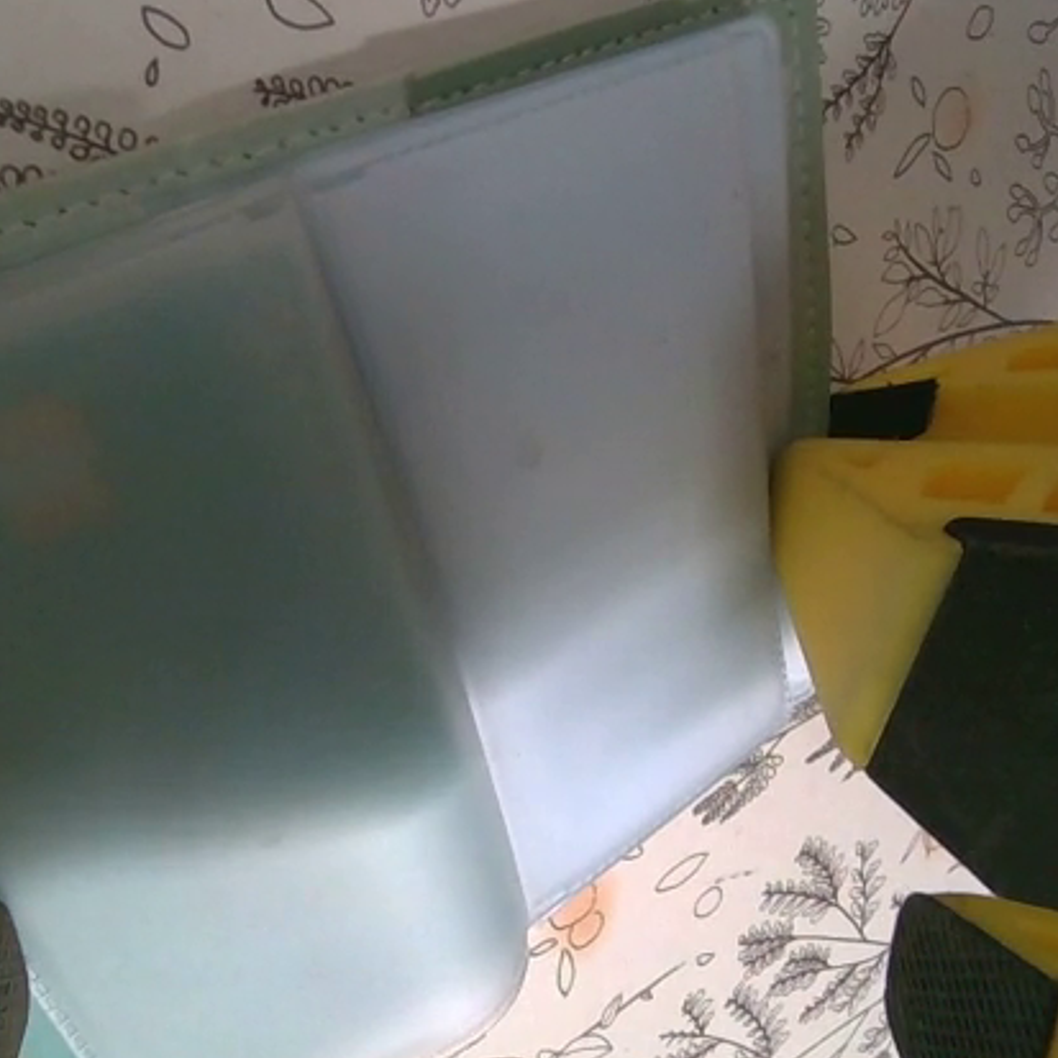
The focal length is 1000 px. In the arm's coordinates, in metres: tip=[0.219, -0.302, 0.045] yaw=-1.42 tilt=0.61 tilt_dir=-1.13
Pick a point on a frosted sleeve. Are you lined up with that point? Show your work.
Frosted sleeve: at (121, 733)
Going straight down, the gripper lands at: (348, 847)
Offset right in the picture: about -0.022 m
Offset up in the picture: about 0.019 m
Picture right, in the arm's axes = (cos(yaw), sin(yaw)) = (cos(-1.42), sin(-1.42)) = (0.150, -0.989)
Picture up, in the arm's axes = (-sin(yaw), cos(yaw)) = (0.989, 0.150)
Move = offset right * picture right + offset up * picture up = -0.022 * (0.150, -0.989) + 0.019 * (0.989, 0.150) = (0.015, 0.025) m
New position = tip + move = (0.219, -0.302) + (0.015, 0.025) = (0.234, -0.277) m
Distance to move = sqrt(0.015^2 + 0.025^2) = 0.029 m
Lined up (within 0.02 m)? 0.029 >= 0.02, so no
